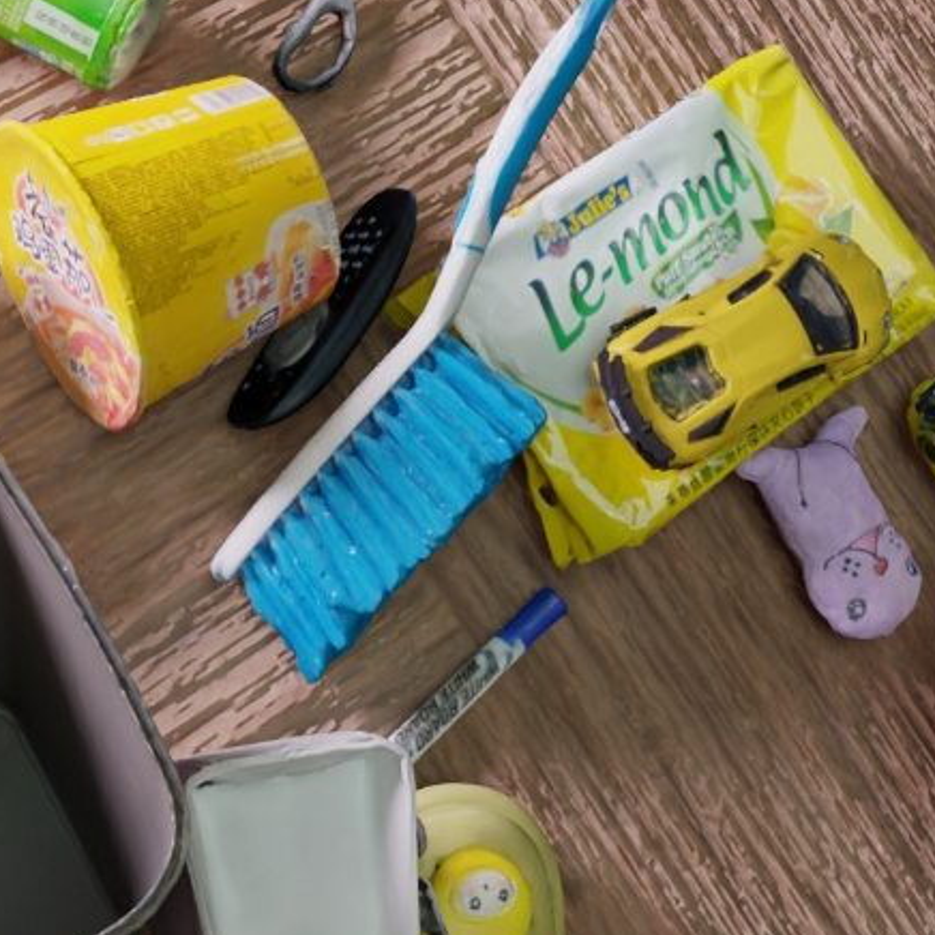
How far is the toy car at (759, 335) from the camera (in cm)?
87.7
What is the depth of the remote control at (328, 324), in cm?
89.3
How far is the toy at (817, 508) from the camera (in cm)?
94.5
